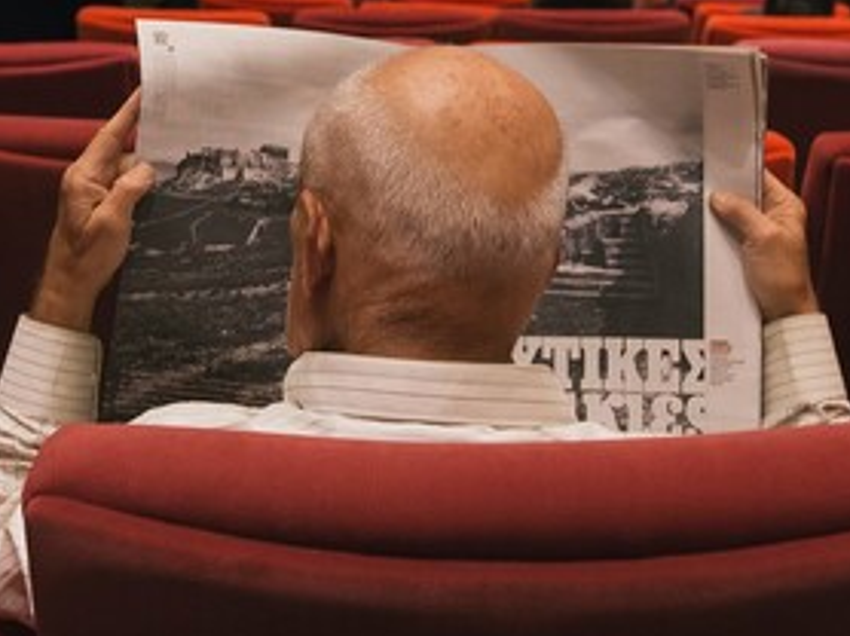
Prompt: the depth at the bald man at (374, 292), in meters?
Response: 1.35 m

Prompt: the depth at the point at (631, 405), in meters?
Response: 1.59 m

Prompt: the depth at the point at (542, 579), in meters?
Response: 1.02 m

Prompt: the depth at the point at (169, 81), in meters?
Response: 1.59 m

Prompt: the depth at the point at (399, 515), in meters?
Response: 1.03 m

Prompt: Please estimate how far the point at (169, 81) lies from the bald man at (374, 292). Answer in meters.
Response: 0.36 m

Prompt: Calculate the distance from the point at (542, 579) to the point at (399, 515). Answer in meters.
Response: 0.09 m

